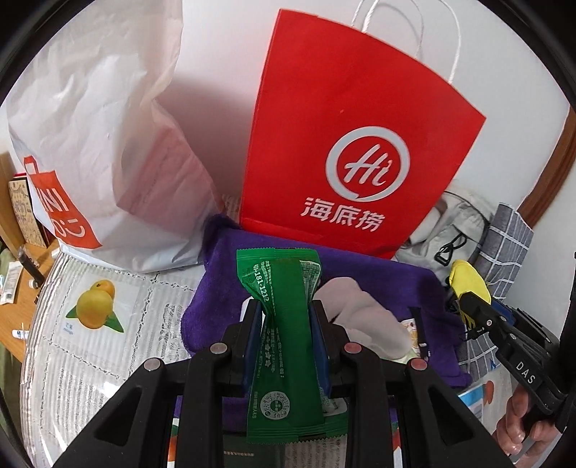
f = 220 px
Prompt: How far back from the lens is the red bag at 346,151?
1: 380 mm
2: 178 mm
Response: 2: 178 mm

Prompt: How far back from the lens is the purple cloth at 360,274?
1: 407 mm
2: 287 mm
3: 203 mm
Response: 2: 287 mm

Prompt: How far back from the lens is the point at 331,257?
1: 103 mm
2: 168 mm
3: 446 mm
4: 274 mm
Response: 4: 274 mm

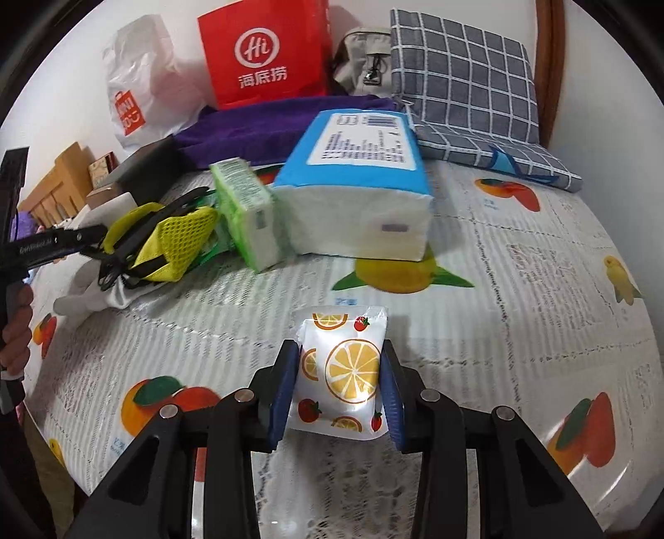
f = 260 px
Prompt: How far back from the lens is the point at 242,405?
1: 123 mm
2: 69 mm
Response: 2: 69 mm

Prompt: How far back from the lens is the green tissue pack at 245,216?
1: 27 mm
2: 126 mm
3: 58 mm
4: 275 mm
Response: 2: 126 mm

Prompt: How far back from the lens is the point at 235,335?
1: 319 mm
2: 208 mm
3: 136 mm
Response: 3: 136 mm

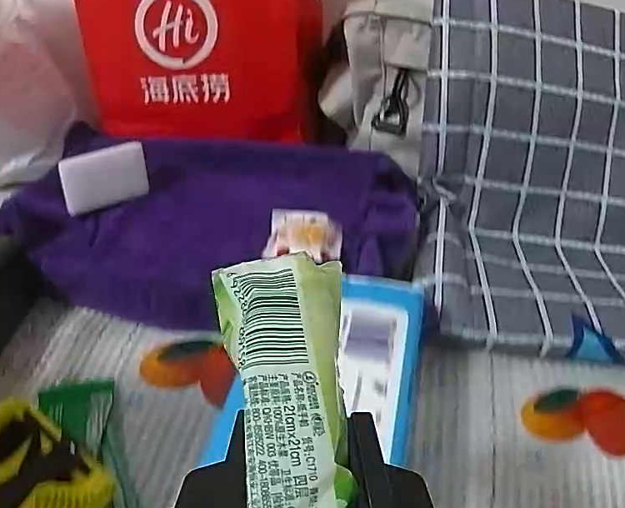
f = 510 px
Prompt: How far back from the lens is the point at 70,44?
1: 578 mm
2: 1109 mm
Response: 1: 578 mm

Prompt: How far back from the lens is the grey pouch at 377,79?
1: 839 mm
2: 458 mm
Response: 2: 458 mm

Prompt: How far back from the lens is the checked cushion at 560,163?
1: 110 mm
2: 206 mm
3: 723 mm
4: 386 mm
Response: 4: 386 mm

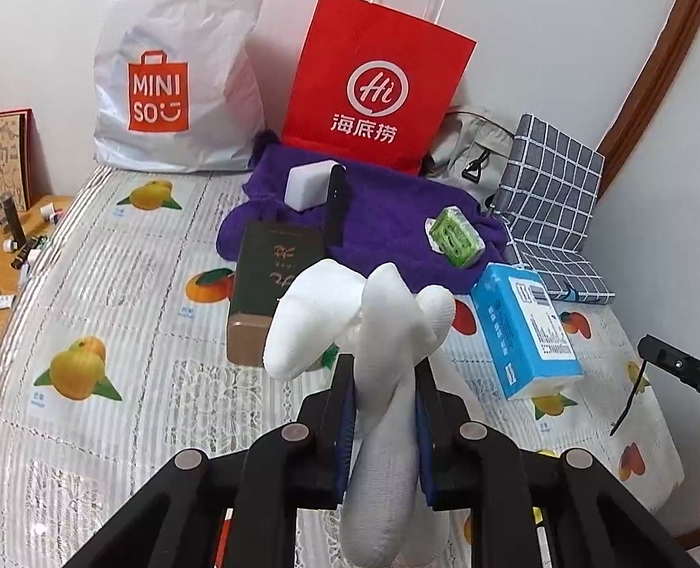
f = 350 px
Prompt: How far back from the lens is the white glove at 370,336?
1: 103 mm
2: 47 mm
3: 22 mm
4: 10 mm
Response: 1: 103 mm

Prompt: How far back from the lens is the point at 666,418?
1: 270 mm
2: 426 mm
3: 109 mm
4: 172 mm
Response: 2: 426 mm

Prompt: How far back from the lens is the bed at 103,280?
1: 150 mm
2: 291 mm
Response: 2: 291 mm

